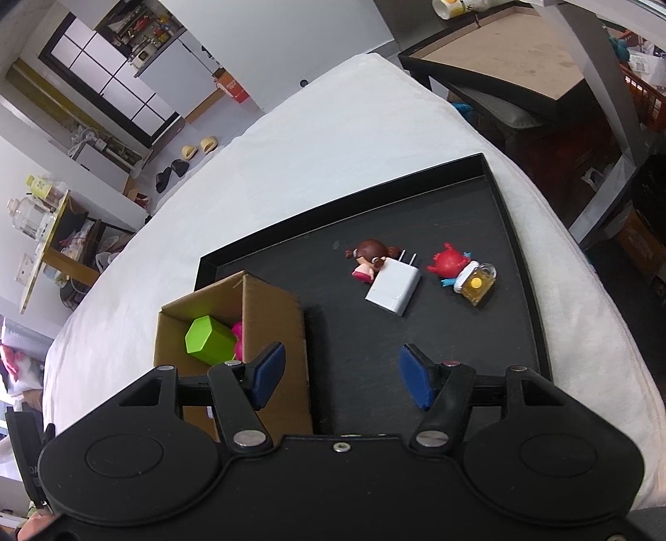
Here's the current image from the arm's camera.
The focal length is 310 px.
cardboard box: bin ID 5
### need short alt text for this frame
A robot gripper over a table covered in white cloth, with a cardboard box and a few small items in a dark tray.

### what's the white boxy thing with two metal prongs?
It's a plug-in charger.

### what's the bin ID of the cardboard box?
The cardboard box's bin ID is 5.

### How much distance lies between the white charger at (393, 287) and the black tray at (506, 305), point to point? A rough figure will do.
11cm

### When you look at this picture and think about how far things are from the camera, which would you say is nearer, the white charger at (393, 287) or the surface at (436, 150)?
The white charger at (393, 287)

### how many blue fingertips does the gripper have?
The gripper has two blue fingertips.

